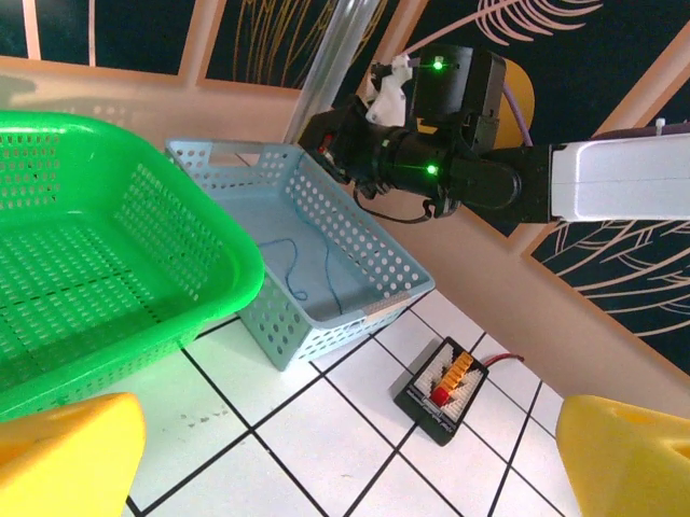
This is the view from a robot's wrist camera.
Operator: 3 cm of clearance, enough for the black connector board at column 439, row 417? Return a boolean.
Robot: false
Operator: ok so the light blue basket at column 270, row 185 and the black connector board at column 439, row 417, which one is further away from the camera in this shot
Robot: light blue basket
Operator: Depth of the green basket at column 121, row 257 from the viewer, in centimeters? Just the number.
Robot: 41.8
